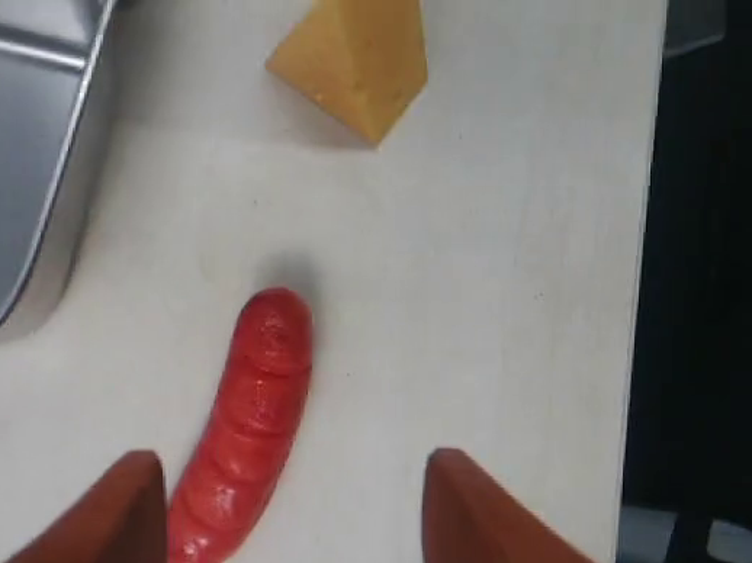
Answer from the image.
How much approach distance remains between the fingertips and the sausage? Roughly is fine. Tell me briefly. -> Still 3 in.
The sausage: left or right of the hand? Tell me briefly. -> Pretty sure it's left.
